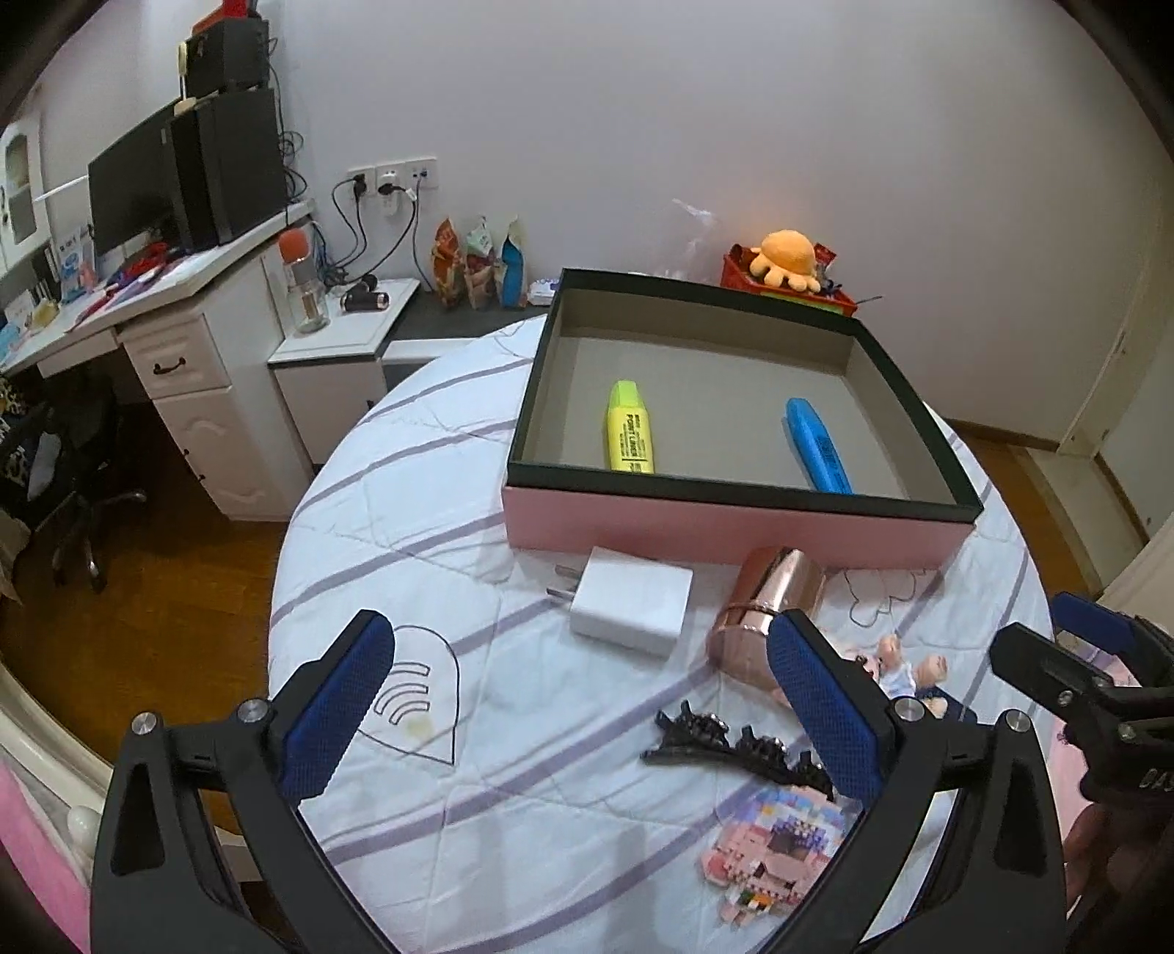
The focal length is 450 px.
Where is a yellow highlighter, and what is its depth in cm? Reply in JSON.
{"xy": [629, 432], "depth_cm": 27.3}
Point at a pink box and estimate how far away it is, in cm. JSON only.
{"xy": [715, 362], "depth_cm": 36.3}
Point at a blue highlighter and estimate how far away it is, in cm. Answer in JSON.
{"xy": [813, 442], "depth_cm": 27.7}
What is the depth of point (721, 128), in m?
0.82
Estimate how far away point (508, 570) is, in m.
0.22
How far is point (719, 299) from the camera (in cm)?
35.5
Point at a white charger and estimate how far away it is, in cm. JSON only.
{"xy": [625, 601], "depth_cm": 19.5}
